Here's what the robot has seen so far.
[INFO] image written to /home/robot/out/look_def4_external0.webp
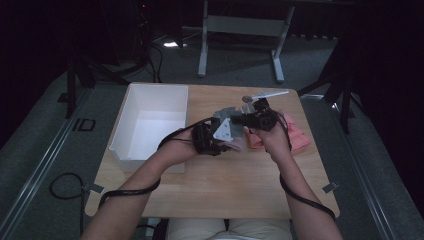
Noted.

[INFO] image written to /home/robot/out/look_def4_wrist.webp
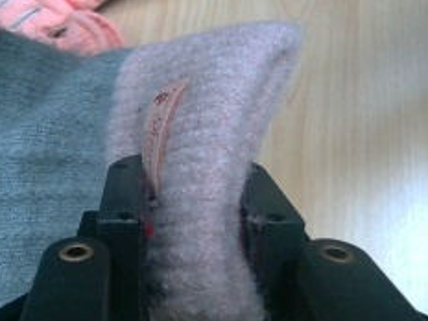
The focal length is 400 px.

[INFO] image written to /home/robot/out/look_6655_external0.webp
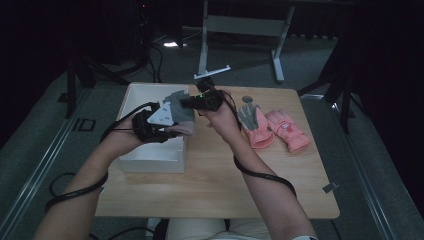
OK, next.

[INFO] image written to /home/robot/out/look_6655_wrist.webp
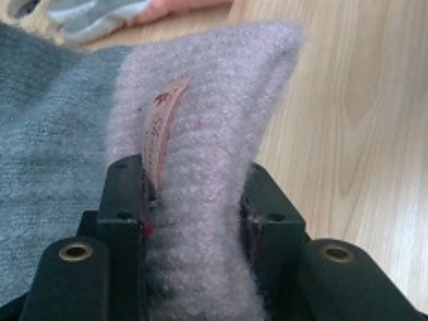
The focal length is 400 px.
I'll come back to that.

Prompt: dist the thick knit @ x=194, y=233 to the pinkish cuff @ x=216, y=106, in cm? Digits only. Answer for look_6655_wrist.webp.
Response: 3.1

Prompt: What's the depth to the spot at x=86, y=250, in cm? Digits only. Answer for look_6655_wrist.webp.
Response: 6.7

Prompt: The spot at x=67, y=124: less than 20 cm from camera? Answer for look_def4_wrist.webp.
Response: Yes.

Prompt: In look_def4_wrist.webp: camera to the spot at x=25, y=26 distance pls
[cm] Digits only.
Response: 34.9

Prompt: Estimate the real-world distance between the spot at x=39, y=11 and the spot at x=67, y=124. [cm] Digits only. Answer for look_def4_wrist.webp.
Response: 28.6

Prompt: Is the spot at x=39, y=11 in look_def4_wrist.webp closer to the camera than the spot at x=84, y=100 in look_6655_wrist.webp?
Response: No.

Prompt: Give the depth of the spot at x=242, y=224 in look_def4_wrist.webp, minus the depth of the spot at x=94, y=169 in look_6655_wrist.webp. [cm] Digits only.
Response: -2.4

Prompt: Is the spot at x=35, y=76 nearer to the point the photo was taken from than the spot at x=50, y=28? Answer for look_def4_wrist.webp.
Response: Yes.

